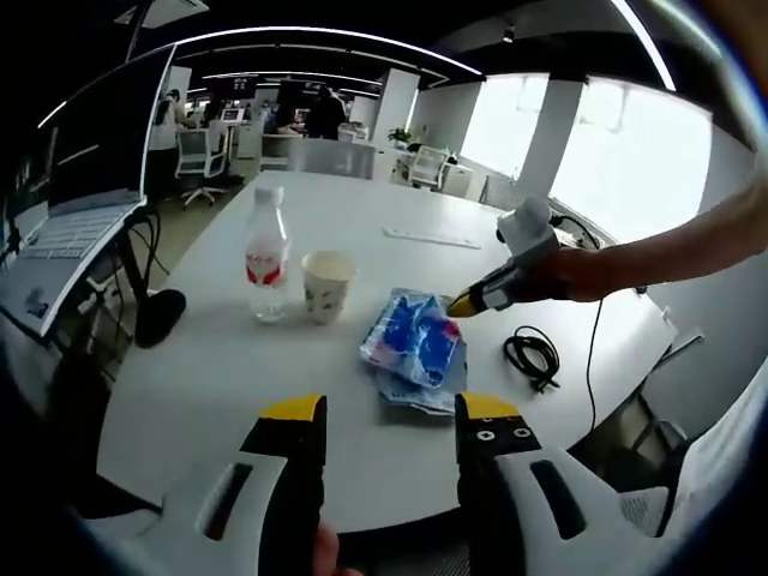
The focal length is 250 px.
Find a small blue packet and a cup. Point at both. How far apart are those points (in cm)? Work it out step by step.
Small blue packet: pixel (412, 341), depth ≈ 30.6 cm
Cup: pixel (329, 270), depth ≈ 33.6 cm
Offset in the image plane ≈ 14.1 cm
Depth offset = 33.6 − 30.6 = 3.0 cm
Distance = √(offset in the image plane² + depth offset²) = √(14.1² + 3.0²) = 14.4 cm
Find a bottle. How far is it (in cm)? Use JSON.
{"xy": [268, 245], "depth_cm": 25.0}
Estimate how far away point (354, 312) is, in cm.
36.9
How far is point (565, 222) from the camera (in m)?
2.302
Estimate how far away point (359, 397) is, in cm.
25.9
